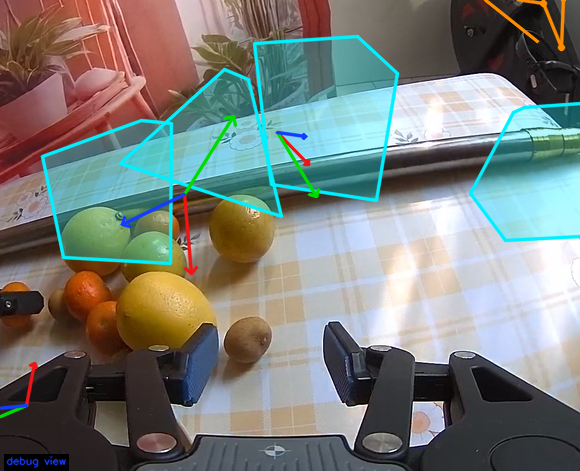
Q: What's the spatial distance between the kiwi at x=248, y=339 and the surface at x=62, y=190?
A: Approximately 12.7 inches
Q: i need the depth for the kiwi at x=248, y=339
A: Approximately 8.4 inches
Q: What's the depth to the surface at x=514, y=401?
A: Approximately 2.7 inches
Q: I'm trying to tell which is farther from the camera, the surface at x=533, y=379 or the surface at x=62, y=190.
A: The surface at x=62, y=190
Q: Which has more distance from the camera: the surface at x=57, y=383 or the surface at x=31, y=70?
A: The surface at x=31, y=70
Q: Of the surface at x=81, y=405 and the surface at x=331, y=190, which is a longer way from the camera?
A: The surface at x=331, y=190
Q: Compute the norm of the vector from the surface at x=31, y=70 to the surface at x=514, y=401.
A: Approximately 28.6 inches
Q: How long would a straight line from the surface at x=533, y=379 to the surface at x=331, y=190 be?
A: Approximately 8.2 inches
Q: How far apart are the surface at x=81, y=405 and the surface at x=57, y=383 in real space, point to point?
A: Approximately 0.5 inches
